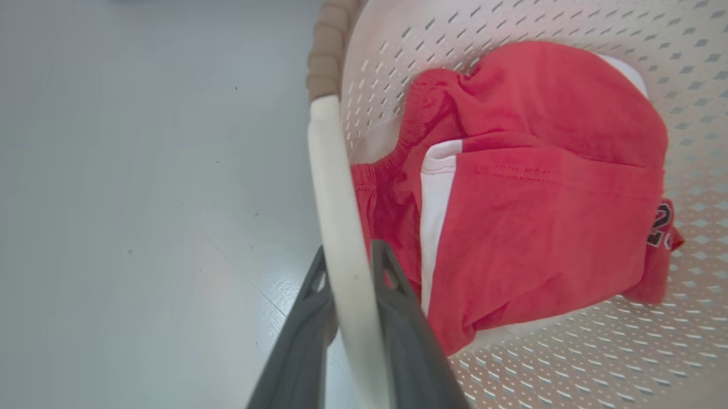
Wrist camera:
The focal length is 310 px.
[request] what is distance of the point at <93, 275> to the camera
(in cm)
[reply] 21 centimetres
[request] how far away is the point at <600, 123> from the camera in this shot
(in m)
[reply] 0.18 metres
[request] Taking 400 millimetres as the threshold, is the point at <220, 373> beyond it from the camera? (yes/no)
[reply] no
